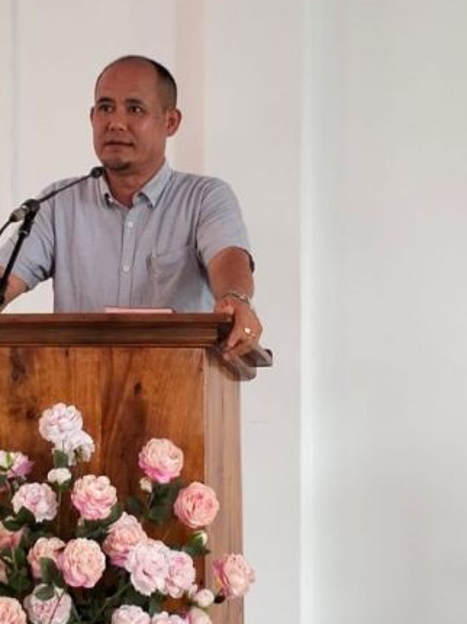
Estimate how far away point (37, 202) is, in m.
2.033
